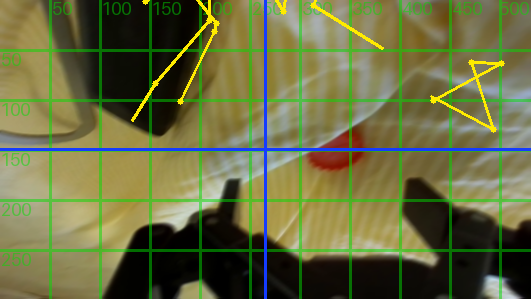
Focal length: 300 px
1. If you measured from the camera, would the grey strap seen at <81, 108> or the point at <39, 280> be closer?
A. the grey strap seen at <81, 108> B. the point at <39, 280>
A.
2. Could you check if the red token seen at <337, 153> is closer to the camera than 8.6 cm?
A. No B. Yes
A.
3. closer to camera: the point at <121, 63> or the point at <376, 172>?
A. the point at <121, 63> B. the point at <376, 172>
A.
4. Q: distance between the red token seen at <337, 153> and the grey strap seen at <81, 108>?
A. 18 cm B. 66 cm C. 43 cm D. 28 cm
A.
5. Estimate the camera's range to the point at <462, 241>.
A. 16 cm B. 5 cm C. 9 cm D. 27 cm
C.
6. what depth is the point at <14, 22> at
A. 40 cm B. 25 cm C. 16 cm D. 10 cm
C.
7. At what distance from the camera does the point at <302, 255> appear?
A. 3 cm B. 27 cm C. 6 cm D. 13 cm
B.
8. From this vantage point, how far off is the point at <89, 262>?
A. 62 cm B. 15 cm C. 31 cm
A.
